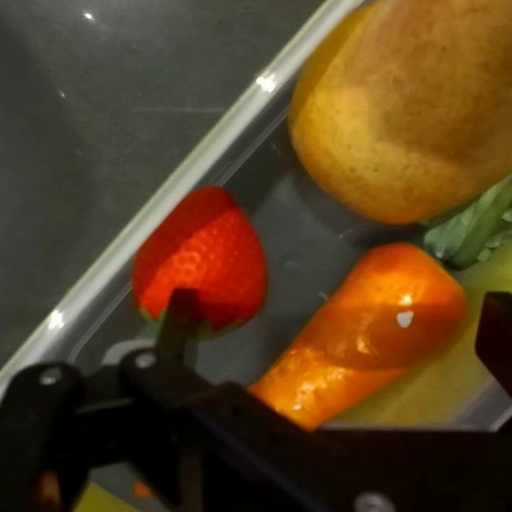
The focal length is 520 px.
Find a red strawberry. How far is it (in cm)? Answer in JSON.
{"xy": [209, 249], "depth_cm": 15.9}
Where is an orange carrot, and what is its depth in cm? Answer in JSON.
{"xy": [387, 313], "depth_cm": 17.1}
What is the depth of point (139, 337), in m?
0.205
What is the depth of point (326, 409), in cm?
17.6
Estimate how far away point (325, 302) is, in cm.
20.9
